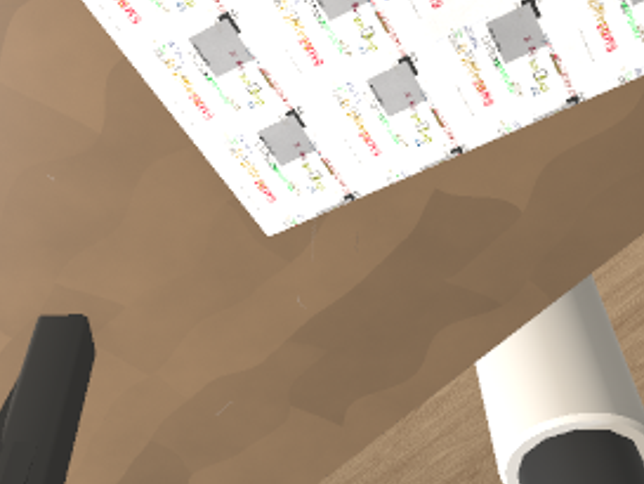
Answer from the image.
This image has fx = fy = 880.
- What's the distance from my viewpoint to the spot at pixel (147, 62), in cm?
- approximately 33.7 cm
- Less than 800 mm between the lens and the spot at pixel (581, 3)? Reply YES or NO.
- YES
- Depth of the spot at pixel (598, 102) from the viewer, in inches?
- approximately 15.0 in
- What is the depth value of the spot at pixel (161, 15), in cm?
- approximately 32.4 cm
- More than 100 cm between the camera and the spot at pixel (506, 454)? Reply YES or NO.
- NO
